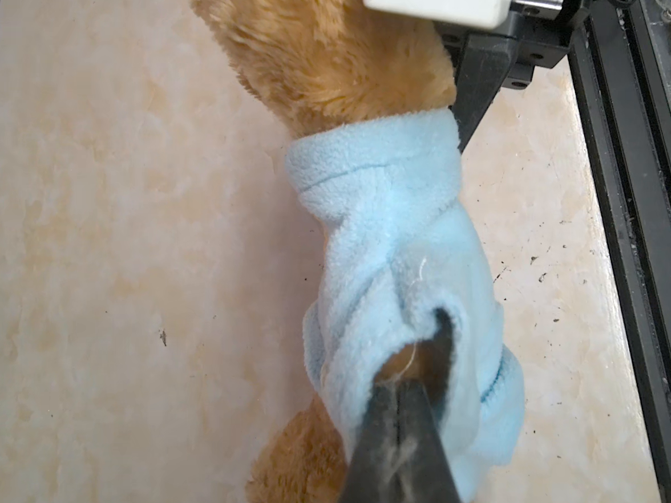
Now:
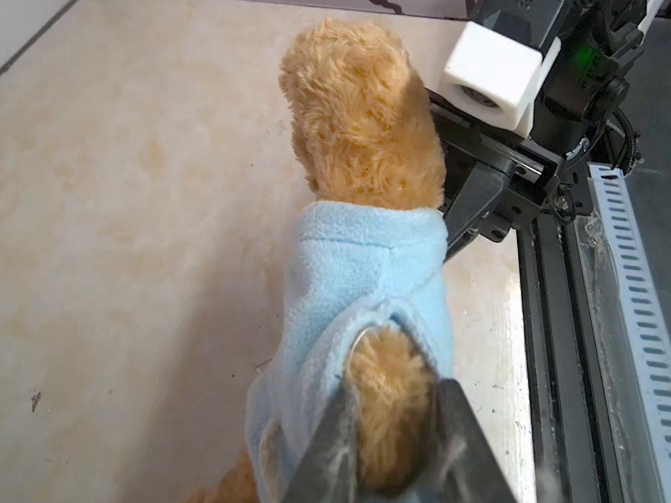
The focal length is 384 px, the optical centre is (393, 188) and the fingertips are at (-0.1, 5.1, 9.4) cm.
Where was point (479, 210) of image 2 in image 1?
[490, 86]
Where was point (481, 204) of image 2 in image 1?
[491, 81]
